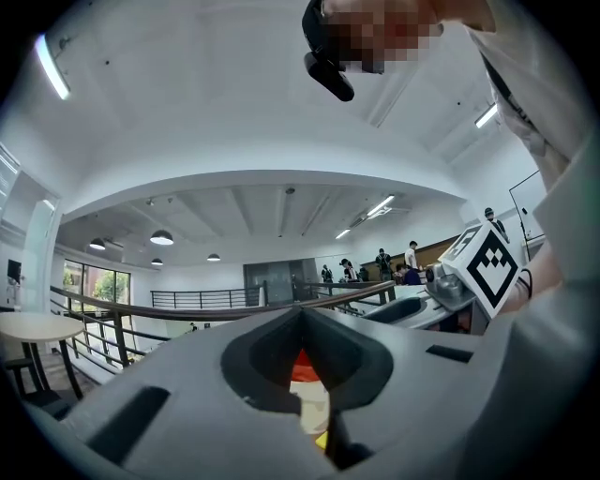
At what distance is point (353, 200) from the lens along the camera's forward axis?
4.61 meters

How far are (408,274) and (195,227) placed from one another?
23.204 ft

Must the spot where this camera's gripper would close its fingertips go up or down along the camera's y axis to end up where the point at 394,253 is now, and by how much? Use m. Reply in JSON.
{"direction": "down", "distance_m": 0.600}

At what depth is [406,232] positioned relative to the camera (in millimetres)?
4591

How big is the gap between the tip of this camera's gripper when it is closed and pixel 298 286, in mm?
6598

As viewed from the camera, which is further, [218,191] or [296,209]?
[296,209]

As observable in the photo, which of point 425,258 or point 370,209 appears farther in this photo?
point 370,209

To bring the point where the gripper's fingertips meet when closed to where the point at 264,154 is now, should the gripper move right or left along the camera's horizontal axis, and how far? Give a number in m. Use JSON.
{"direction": "left", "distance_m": 0.356}

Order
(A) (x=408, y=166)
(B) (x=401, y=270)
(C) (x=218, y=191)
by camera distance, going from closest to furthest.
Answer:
(A) (x=408, y=166)
(B) (x=401, y=270)
(C) (x=218, y=191)

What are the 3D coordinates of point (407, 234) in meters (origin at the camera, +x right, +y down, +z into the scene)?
(4.069, -0.108, 4.549)

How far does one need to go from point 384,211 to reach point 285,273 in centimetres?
492.2

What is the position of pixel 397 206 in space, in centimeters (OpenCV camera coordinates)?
(354.1, -112.1, 444.7)

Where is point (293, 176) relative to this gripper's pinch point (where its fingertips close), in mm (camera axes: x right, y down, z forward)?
(-59, -678, 1266)

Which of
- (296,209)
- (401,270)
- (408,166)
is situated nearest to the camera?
(408,166)

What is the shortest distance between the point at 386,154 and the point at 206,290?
7823 mm

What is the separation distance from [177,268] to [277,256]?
507.3 cm

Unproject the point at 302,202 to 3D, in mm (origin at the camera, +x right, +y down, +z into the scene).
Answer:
(118, -1216, 4711)

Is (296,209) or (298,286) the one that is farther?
(298,286)

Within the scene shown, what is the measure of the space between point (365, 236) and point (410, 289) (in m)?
5.27

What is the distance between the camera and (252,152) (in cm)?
129.0

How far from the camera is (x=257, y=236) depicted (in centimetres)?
665.9

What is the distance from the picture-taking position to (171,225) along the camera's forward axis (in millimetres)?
4464

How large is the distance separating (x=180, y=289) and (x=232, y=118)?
7.48 meters

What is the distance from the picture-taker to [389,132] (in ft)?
6.59

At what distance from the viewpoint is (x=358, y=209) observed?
529.6 centimetres

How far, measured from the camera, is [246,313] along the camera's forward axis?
35.71 inches

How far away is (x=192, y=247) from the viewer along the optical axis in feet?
19.46
